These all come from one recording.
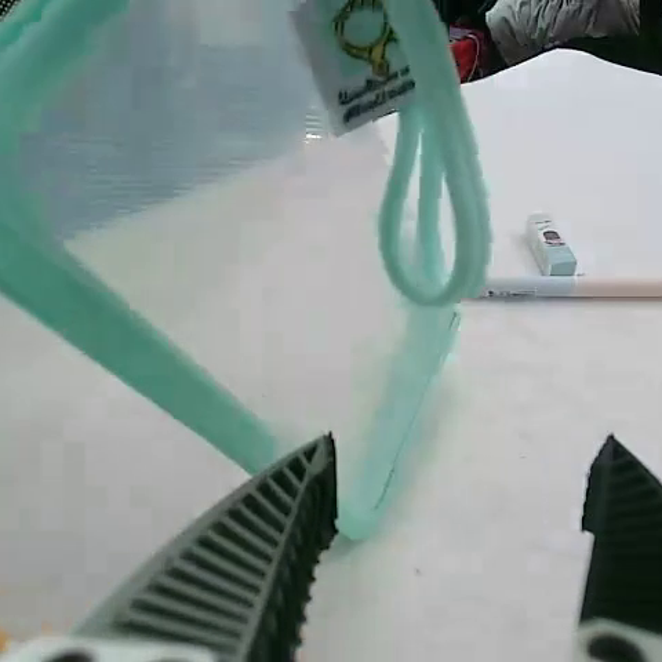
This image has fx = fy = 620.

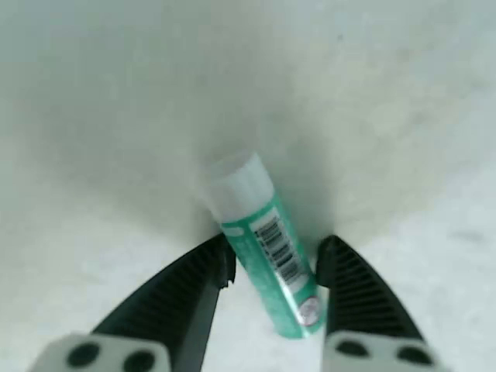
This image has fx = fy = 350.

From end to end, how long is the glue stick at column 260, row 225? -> 0.077 metres
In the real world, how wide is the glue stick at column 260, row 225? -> 0.023 metres
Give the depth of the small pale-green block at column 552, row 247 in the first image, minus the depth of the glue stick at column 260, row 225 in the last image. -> 0.273 metres
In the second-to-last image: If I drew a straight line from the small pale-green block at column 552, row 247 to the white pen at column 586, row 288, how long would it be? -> 0.038 metres
